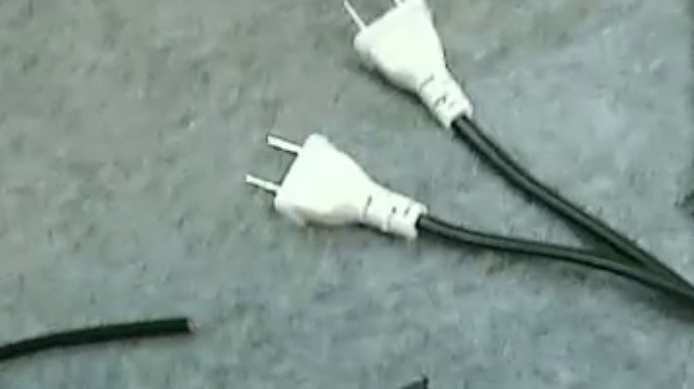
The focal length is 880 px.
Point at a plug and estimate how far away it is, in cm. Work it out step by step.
Pixel: (323, 188)
Endpoints: (315, 223), (356, 164)
Span in the image = sqrt((356 - 315)^2 + (223 - 164)^2) = 72 px
Actual span: about 1.9 cm
Depth = focal length * actual span / span in the image = 880 * 1.9 / 72 = 23.2 cm
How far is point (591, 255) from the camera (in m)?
0.207
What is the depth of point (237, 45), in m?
0.279
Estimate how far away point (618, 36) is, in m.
0.241
